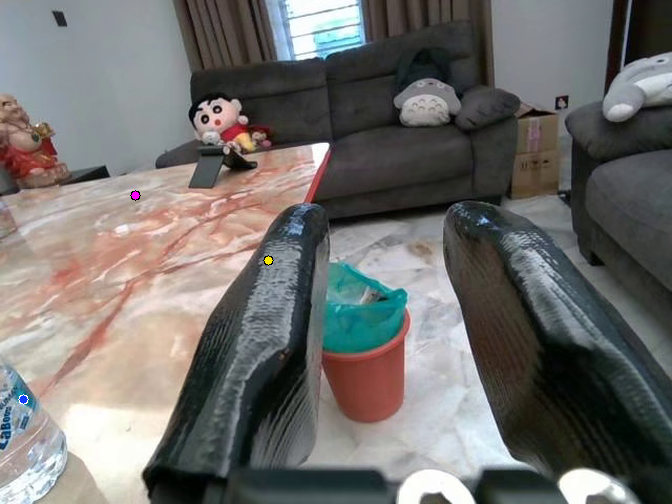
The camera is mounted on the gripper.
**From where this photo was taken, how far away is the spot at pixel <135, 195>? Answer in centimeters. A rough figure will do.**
81 centimeters

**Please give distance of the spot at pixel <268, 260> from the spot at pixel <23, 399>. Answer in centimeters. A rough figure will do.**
23 centimeters

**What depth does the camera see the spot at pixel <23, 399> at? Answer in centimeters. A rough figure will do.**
23 centimeters

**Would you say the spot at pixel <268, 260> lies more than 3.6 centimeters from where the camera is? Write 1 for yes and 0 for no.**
1

